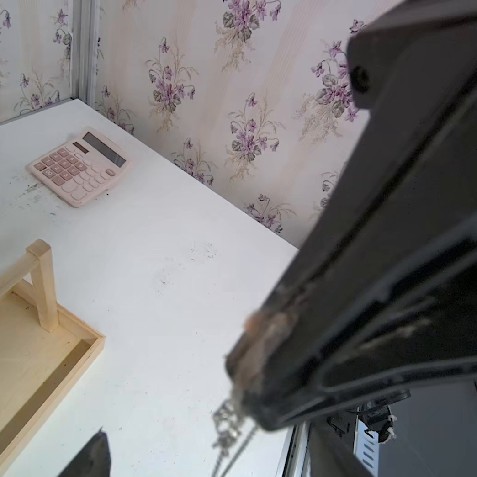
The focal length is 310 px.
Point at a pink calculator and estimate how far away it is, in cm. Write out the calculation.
Location: (82, 168)
Edges: (50, 188), (115, 145)
Span in pixels = sqrt((115 - 50)^2 + (188 - 145)^2) = 78 px
Actual span ≈ 14.9 cm
Distance from the camera = focal length * actual span / span in pixels = 310 * 14.9 / 78 = 59.2 cm
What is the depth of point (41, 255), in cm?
29.7
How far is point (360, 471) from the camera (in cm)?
7.5
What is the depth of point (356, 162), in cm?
6.2
